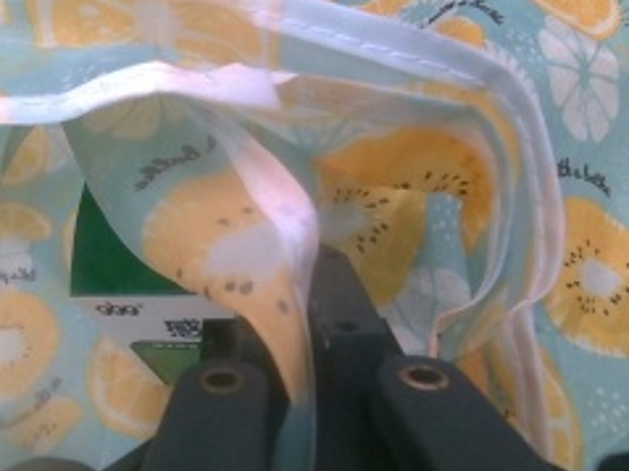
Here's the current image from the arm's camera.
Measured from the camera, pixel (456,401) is 6.9 centimetres away.
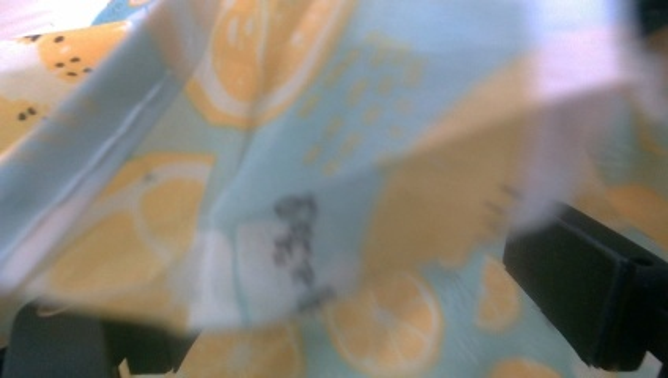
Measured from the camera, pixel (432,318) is 14.8 centimetres away.
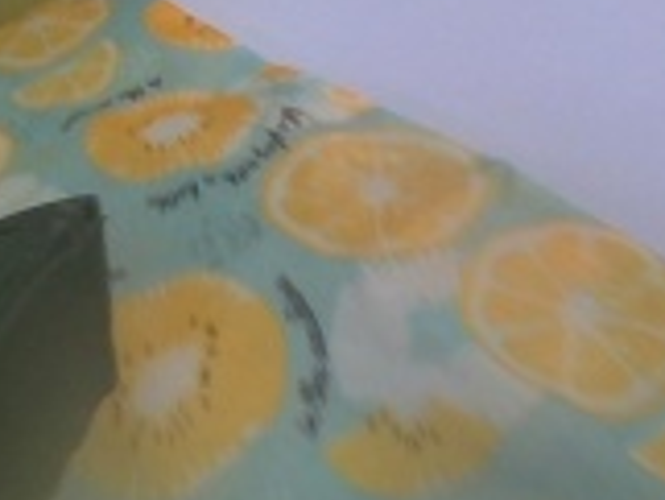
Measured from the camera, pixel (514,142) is 22.8 centimetres away.
